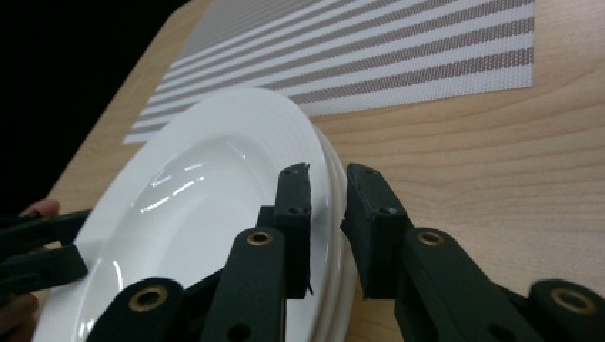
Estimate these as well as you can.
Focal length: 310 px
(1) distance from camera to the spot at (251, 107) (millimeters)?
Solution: I'd estimate 182 mm.
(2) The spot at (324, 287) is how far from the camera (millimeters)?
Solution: It's roughly 84 mm from the lens.
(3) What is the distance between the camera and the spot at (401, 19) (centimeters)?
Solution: Looks like 22.6 cm.
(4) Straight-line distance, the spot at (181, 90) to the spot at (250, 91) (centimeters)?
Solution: 26.1 cm
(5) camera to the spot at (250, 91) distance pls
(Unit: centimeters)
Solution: Roughly 18.8 cm.
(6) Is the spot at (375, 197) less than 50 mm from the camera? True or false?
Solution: False
